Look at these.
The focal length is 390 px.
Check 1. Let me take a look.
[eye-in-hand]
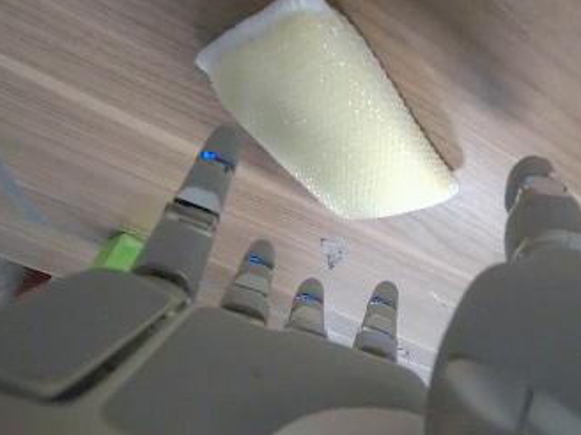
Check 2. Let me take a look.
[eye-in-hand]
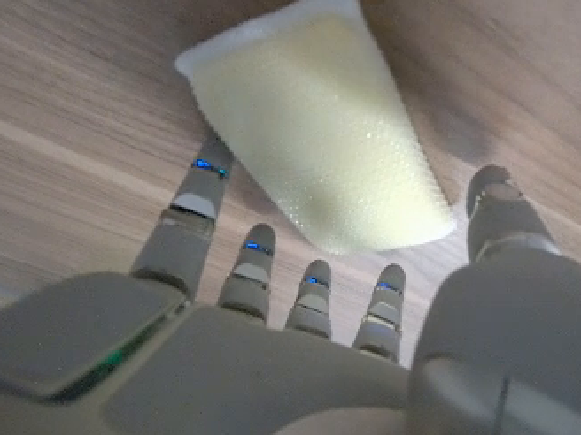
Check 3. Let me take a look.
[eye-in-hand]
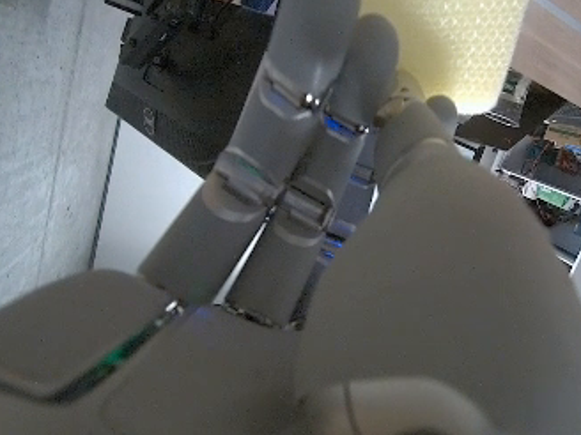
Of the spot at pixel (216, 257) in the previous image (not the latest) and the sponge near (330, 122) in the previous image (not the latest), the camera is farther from the spot at pixel (216, 257) in the previous image (not the latest).
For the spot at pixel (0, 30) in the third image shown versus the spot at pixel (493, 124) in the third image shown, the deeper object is the spot at pixel (0, 30) in the third image shown.
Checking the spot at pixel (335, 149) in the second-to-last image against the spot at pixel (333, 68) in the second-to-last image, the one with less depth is the spot at pixel (333, 68) in the second-to-last image.
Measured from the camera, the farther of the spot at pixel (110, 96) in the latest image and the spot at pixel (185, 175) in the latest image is the spot at pixel (185, 175) in the latest image.
